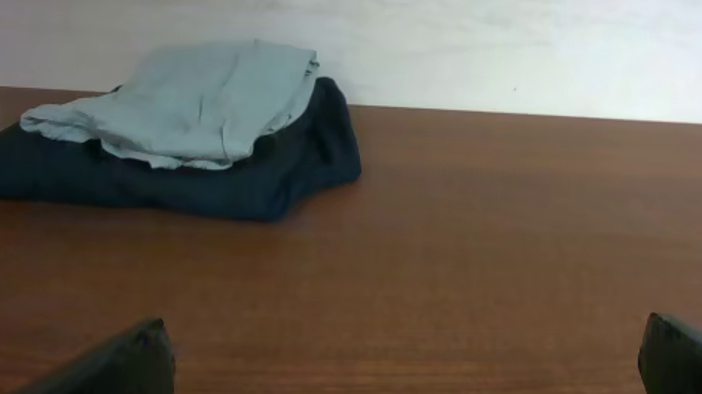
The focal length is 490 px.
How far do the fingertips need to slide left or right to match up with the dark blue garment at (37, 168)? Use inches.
12.1 in to the left
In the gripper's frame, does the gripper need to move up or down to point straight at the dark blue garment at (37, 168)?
Down
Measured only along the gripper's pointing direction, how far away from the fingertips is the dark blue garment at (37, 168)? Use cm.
Around 28.4 cm
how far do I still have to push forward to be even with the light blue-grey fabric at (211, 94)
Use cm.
Around 34.9 cm
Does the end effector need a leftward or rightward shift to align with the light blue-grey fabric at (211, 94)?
Left
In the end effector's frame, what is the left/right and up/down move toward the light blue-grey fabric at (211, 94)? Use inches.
7.0 in to the left, then 2.3 in down
